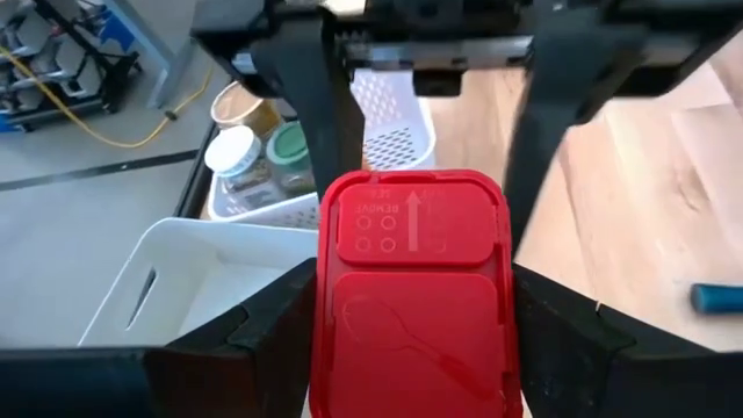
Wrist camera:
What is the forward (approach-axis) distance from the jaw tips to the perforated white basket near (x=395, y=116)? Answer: 305 mm.
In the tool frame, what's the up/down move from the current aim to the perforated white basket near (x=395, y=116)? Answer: 15 mm up.
